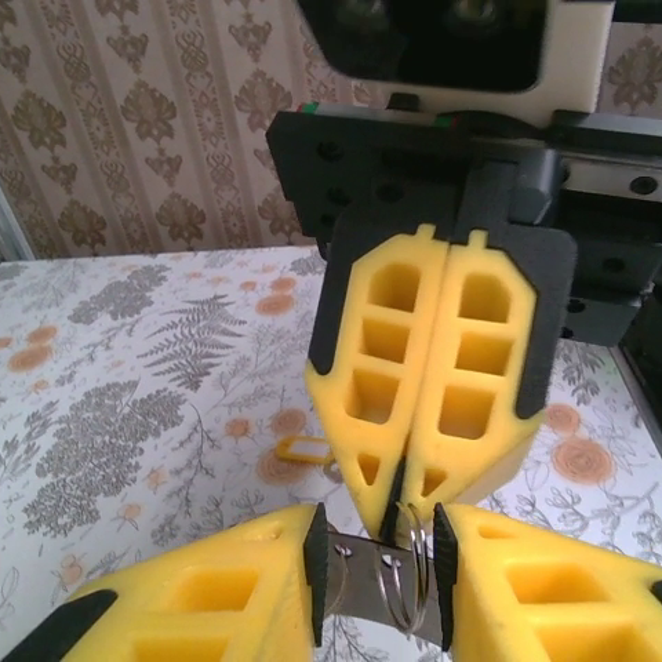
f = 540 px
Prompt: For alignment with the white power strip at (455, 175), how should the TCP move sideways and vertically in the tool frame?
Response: Not found.

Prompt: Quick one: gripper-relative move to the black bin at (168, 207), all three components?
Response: Not in this picture.

